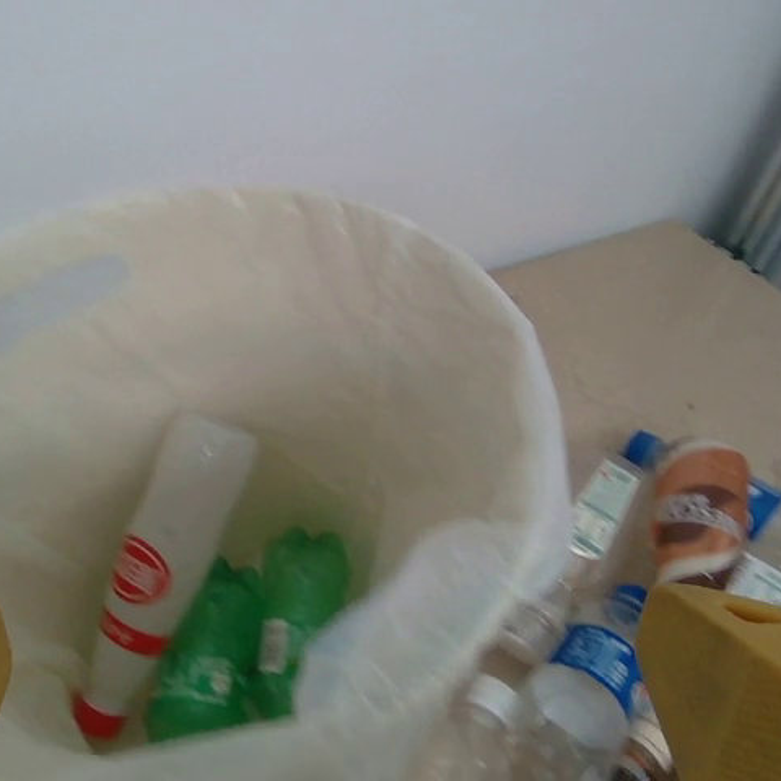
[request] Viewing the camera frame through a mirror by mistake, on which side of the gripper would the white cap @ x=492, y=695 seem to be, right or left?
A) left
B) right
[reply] A
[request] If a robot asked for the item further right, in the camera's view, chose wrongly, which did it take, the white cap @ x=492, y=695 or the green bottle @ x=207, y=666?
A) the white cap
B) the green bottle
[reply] B
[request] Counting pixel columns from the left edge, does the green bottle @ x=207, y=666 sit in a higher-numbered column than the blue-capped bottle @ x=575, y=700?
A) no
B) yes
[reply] A
